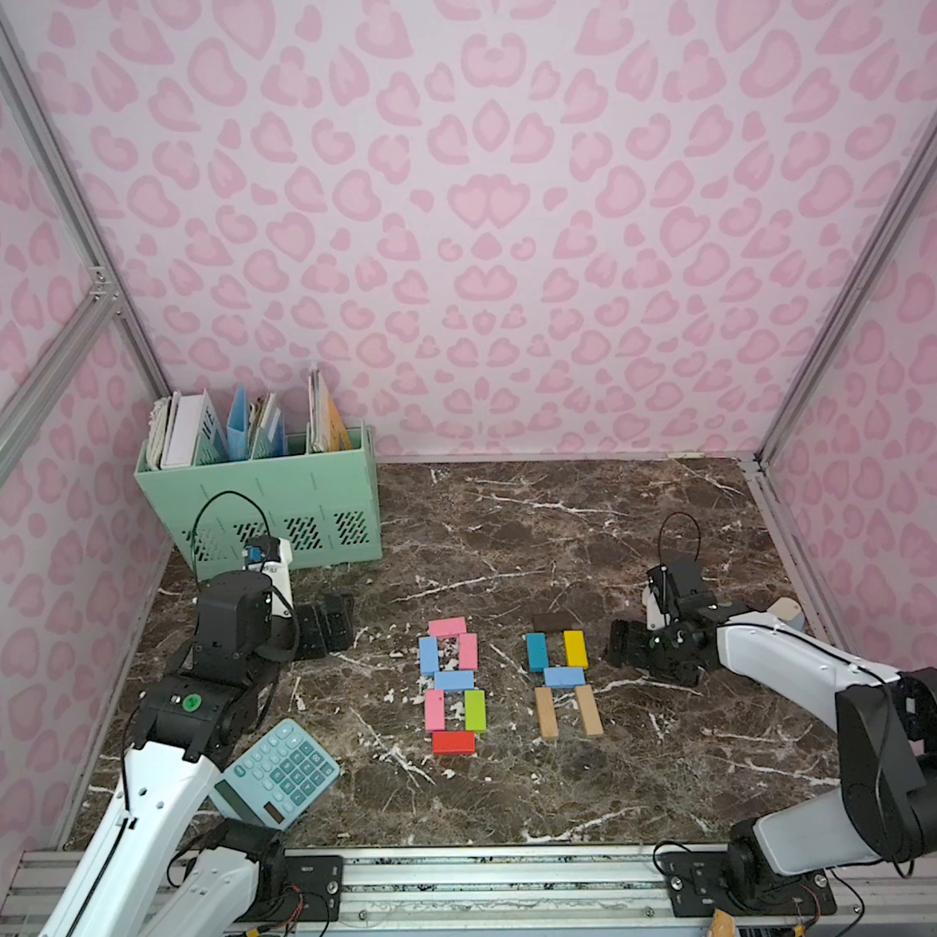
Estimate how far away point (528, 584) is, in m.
1.048
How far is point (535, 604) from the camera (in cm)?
102.1
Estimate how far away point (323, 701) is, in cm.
91.5
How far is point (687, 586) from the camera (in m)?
0.749
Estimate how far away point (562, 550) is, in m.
1.092
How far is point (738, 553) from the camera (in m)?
1.087
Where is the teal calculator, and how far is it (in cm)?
(289, 755), 84.4 cm
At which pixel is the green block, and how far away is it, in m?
(475, 702), 0.901 m
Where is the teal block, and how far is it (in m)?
(536, 642), 0.966 m
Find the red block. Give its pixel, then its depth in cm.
(448, 741), 86.9 cm
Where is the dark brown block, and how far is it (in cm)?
(543, 621), 99.5 cm
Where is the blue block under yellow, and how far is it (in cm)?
(560, 677), 92.4 cm
